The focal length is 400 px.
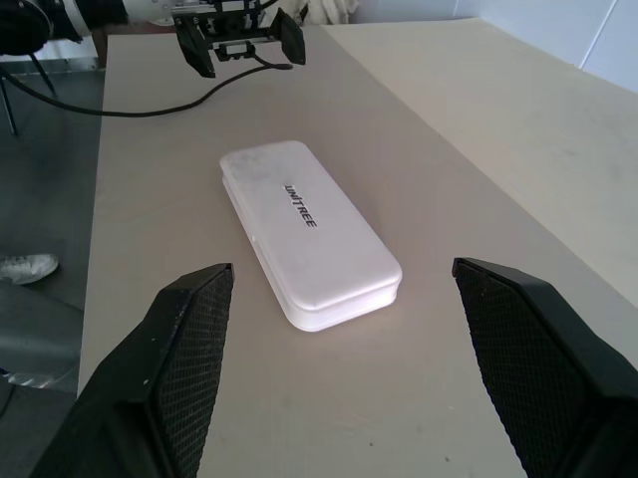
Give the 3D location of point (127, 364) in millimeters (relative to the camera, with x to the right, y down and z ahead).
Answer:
(-29, 20, 61)

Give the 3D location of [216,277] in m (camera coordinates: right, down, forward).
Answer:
(-0.022, 0.010, 0.092)

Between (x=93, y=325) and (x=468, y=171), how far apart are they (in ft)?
1.332

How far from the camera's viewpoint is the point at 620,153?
514 millimetres

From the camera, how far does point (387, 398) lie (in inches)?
10.04

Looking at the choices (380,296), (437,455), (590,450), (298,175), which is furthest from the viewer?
(298,175)

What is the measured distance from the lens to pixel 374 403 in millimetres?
252

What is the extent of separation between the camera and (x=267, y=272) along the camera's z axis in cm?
31.7

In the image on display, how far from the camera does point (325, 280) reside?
29.1 cm

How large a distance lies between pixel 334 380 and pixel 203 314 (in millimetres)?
205

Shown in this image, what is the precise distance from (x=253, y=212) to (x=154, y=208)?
0.103 metres

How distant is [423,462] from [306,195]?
0.228m

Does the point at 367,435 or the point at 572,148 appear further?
the point at 572,148

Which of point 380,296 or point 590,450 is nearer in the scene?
point 590,450

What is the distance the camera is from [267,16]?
373 mm

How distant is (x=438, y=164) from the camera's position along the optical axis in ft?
1.517

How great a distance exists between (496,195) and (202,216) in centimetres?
31.1

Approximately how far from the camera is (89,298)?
296 mm

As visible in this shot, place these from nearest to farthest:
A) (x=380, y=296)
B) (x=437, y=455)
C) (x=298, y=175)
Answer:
(x=437, y=455), (x=380, y=296), (x=298, y=175)

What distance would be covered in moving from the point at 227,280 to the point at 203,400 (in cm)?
3.2

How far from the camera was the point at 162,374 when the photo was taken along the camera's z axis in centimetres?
6.0

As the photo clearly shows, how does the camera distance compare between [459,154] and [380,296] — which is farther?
[459,154]

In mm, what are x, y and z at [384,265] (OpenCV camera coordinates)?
(55, 22, 303)
